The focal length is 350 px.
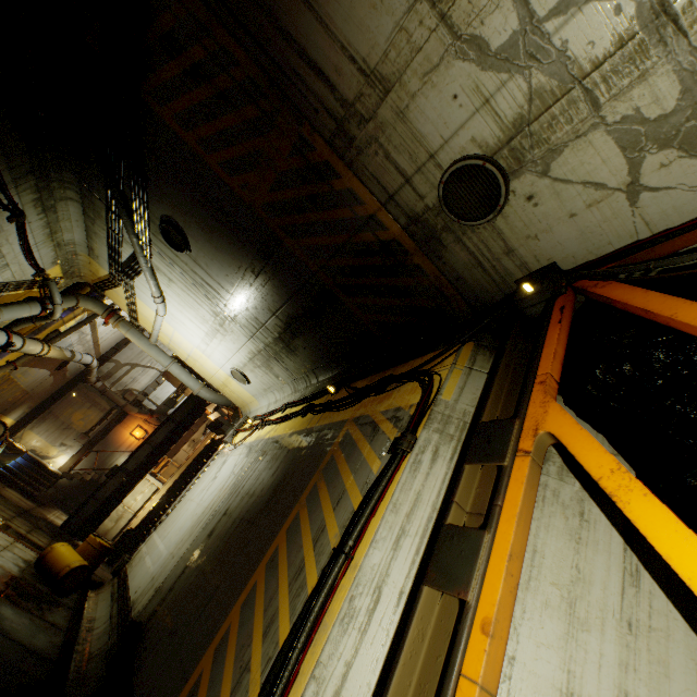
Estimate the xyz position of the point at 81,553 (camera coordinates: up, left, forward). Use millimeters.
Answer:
(-5776, 7522, 9805)

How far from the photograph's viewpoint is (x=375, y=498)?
376 cm

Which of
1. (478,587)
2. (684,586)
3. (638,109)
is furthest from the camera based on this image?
(638,109)

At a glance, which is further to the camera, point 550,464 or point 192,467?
point 192,467

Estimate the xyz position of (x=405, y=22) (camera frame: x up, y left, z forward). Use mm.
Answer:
(3226, -566, 3447)

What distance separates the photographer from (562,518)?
3.31 metres

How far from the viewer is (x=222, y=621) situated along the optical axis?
4.37 m

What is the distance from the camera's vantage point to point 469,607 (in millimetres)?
2242

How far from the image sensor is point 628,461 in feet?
11.7

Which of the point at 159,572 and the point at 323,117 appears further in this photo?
the point at 159,572

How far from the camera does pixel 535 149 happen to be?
12.0ft

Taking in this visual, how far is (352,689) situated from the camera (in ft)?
8.82

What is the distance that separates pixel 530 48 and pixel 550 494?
4195 millimetres

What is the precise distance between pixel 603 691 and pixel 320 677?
209 cm

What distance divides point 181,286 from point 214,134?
522cm

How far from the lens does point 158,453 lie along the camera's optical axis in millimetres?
17750

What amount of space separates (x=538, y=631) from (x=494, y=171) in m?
4.37

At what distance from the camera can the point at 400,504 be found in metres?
3.58

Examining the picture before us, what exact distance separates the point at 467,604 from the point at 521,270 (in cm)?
388

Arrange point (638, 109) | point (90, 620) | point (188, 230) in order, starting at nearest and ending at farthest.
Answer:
point (638, 109)
point (188, 230)
point (90, 620)

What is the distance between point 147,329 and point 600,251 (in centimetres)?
1458

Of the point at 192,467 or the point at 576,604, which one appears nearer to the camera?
the point at 576,604

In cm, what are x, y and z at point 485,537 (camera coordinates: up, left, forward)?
(-136, -98, 250)
